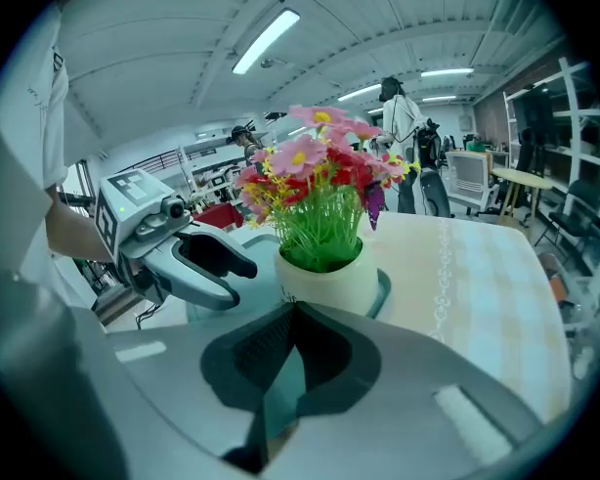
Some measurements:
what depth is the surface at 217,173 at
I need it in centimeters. 230.4 cm
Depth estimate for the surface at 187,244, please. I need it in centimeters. 15.1 cm
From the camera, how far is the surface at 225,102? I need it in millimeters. 2365 mm
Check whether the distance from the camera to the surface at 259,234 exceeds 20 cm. yes
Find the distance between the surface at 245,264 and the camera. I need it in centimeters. 17.6 cm
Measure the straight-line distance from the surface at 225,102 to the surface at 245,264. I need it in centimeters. 419.3 cm
